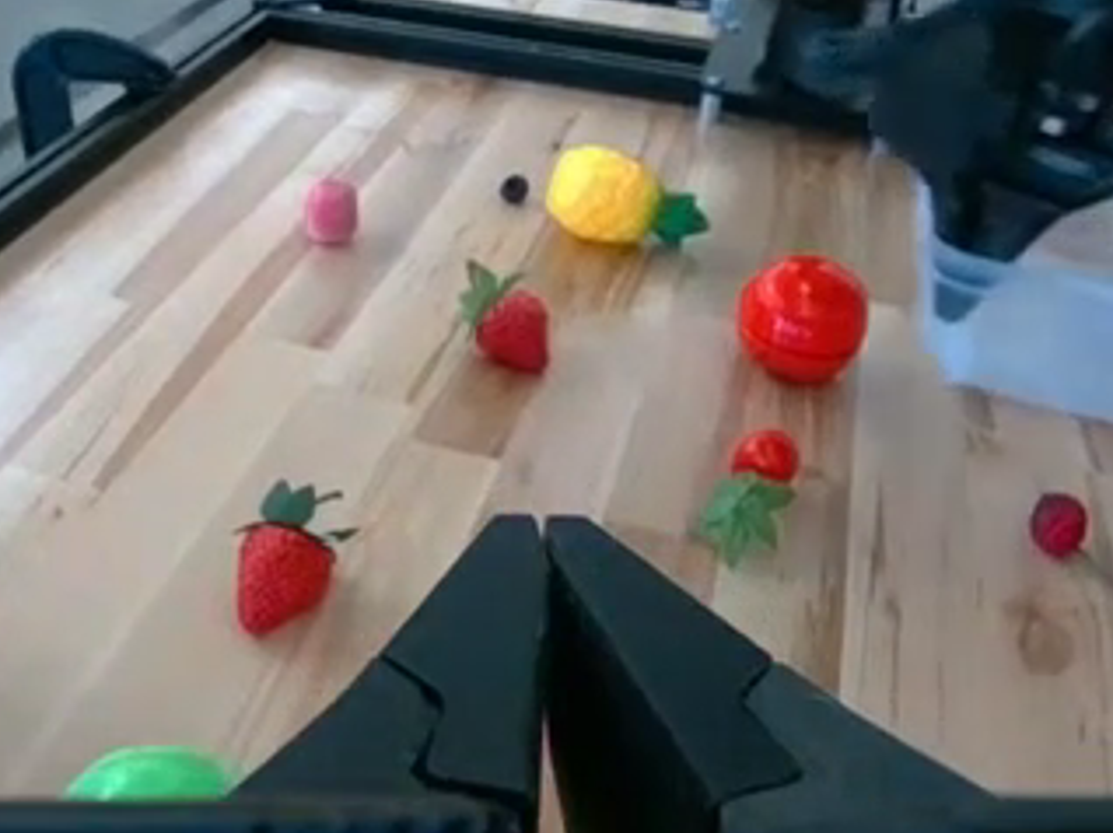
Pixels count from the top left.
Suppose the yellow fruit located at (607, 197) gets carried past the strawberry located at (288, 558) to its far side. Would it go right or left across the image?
left
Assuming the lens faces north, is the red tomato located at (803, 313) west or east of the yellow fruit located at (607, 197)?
east
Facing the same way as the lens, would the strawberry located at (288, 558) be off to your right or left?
left
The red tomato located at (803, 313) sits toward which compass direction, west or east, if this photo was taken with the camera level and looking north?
east
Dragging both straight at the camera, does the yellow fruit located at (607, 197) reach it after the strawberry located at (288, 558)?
yes
